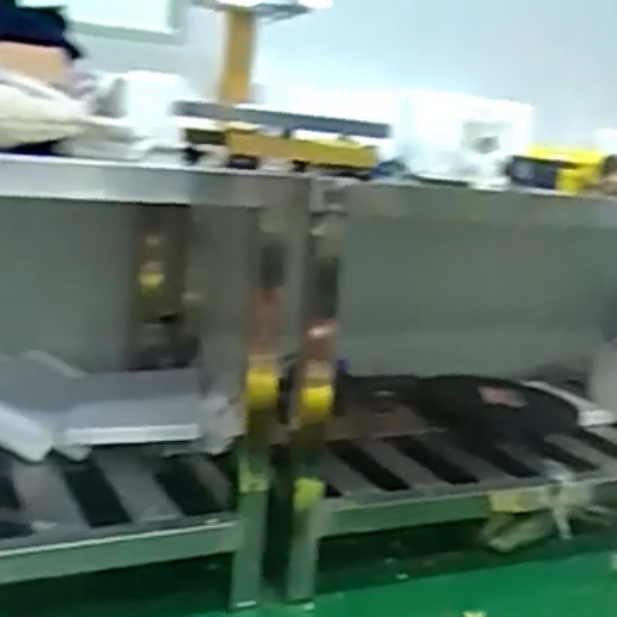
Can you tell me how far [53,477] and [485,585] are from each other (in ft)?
2.920

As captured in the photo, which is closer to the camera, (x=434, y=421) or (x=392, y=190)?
(x=392, y=190)

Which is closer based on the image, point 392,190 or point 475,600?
point 392,190

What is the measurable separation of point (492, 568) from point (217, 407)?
2.204ft

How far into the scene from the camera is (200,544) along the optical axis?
1.629 m

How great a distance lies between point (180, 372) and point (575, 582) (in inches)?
39.27

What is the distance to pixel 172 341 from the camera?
2.342m

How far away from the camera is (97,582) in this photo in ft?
5.208

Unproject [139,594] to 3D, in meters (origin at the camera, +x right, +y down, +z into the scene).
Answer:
(-0.283, 0.480, 1.619)

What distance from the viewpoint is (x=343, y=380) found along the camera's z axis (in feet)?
7.726

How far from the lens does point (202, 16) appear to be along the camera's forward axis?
6.139ft

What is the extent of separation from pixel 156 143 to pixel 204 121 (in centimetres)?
18.6

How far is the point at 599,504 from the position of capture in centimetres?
206.2

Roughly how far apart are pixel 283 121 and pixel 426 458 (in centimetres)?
97.7

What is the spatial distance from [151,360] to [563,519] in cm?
98.9

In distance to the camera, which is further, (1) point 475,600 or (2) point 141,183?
(1) point 475,600

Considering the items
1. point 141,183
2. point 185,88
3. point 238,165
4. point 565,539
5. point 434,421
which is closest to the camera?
point 141,183

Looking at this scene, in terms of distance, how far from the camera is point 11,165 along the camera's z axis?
4.291 ft

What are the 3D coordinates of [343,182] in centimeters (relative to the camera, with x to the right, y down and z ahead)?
(5.6, -20.4, 152.2)

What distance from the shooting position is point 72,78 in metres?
1.743

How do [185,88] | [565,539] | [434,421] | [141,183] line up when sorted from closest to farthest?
[141,183] < [185,88] < [565,539] < [434,421]

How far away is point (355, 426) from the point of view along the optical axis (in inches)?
90.22

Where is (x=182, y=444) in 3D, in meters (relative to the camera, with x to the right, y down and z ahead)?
(-0.253, 0.274, 1.924)
